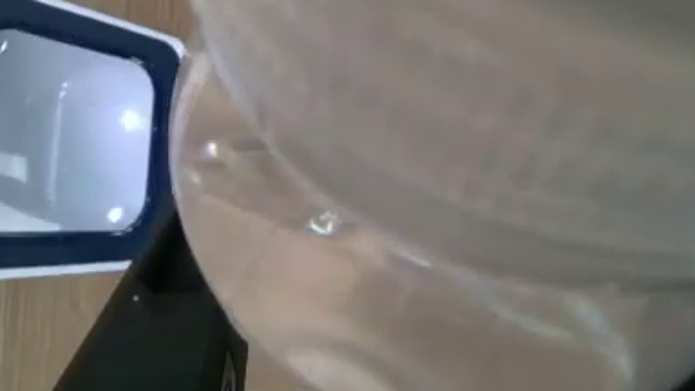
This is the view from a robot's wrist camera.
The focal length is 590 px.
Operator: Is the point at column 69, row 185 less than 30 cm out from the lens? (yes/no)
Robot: Yes
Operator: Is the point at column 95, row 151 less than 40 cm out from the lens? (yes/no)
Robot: Yes
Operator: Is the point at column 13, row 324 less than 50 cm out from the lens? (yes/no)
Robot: Yes
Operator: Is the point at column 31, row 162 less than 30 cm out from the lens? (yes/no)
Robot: Yes
